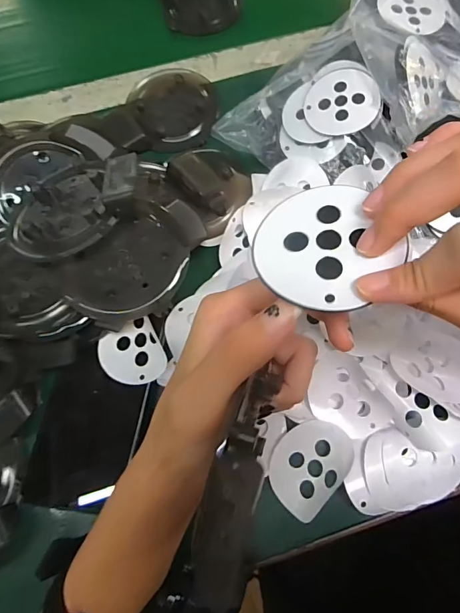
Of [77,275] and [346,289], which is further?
[77,275]

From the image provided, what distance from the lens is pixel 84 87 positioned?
1.298 feet

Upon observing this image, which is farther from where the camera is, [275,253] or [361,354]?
[361,354]

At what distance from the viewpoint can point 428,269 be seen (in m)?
0.120

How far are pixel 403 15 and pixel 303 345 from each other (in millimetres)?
305

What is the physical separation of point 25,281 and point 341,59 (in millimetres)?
300

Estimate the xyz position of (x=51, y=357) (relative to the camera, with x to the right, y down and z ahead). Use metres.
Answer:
(-0.123, 0.032, 0.324)

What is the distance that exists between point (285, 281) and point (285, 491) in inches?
7.34

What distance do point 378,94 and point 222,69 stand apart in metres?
0.174

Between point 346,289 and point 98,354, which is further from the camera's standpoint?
point 98,354

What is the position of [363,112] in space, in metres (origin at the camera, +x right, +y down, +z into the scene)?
(0.106, -0.154, 0.277)

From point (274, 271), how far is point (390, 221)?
0.048 meters

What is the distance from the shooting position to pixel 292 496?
0.916ft

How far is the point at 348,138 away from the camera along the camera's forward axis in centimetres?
28.0

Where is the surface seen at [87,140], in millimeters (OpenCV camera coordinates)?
(-115, -144, 344)

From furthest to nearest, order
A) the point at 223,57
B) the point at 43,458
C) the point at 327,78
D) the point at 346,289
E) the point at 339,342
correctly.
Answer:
1. the point at 223,57
2. the point at 43,458
3. the point at 327,78
4. the point at 339,342
5. the point at 346,289

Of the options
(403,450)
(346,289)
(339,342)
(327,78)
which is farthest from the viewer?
(327,78)

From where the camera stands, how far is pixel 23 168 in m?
0.326

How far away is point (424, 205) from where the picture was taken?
4.69 inches

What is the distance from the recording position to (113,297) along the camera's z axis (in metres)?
0.295

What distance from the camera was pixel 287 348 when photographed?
0.213 m

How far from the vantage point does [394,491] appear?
0.258 metres

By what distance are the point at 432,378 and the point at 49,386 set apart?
0.278m
